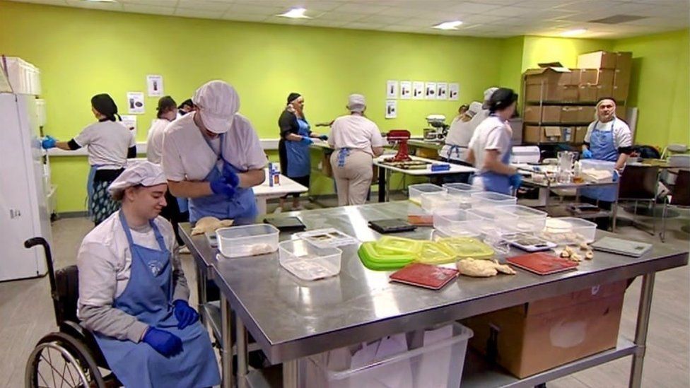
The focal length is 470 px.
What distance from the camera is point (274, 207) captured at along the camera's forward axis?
21.7ft

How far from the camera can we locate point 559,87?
7289mm

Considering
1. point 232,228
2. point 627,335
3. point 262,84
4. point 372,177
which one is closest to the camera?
point 232,228

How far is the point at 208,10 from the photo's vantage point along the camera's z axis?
5.81m

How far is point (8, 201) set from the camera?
12.1 feet

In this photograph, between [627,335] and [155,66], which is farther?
[155,66]

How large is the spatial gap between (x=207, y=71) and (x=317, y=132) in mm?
1833

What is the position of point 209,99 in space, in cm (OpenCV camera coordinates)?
(-62, -43, 215)

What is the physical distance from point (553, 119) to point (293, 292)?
719 cm

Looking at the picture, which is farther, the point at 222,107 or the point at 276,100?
the point at 276,100

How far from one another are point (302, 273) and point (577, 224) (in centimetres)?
121

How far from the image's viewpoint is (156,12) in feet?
19.5

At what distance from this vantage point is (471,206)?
2164 millimetres

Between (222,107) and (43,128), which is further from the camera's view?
(43,128)

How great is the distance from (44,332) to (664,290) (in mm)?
4575

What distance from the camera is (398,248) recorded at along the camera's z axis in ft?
5.56

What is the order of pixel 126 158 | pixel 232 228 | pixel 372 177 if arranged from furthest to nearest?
pixel 372 177
pixel 126 158
pixel 232 228

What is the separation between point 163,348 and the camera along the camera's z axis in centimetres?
159

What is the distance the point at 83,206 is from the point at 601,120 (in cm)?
648

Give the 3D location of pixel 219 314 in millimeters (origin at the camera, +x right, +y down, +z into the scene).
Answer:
(-530, 511, 1986)

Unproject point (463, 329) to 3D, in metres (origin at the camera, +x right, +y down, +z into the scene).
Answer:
(0.38, 0.44, 1.53)

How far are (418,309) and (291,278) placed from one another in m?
0.43

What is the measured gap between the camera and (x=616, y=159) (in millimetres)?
5375
